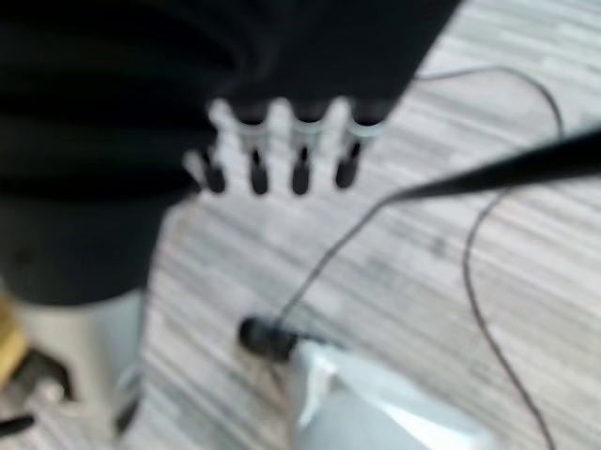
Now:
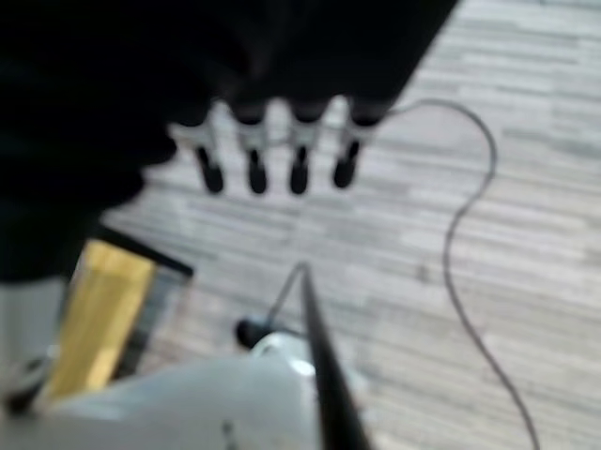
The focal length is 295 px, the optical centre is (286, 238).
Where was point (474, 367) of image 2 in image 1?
[466, 356]
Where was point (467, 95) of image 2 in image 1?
[552, 67]
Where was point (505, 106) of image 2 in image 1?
[592, 90]
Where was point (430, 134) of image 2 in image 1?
[496, 101]
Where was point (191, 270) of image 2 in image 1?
[198, 185]
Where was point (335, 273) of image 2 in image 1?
[343, 224]
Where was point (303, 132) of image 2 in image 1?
on the gripper
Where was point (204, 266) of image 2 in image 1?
hidden
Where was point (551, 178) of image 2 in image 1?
out of view
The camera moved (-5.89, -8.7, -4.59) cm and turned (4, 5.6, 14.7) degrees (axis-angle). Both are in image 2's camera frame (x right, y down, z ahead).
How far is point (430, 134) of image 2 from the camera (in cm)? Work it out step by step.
Match in image 1: (496, 101)
Lens distortion: small
Corrected for the turn = (496, 101) rotated by (-4, -5.6, -14.7) degrees = (415, 91)
Disparity in y = 91 - 134 = -43 px
Pixels from centre = 91 - 238 = -147 px
Depth = (focal length * move down - pixels from centre * move ahead) / disparity = (295 * (-8.7) - (-147) * (-4.59)) / (-43) = (-2566.5 - 674.73) / (-43) = -3241.23 / (-43) = 75.4 cm
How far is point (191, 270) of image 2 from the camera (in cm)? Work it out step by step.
Match in image 1: (198, 185)
Lens distortion: small
Corrected for the turn = (198, 185) rotated by (-4, -5.6, -14.7) degrees = (158, 233)
Disparity in y = 233 - 270 = -37 px
Pixels from centre = 233 - 238 = -5 px
Depth = (focal length * move down - pixels from centre * move ahead) / disparity = (295 * (-8.7) - (-5) * (-4.59)) / (-37) = (-2566.5 - 22.95) / (-37) = -2589.45 / (-37) = 70.0 cm
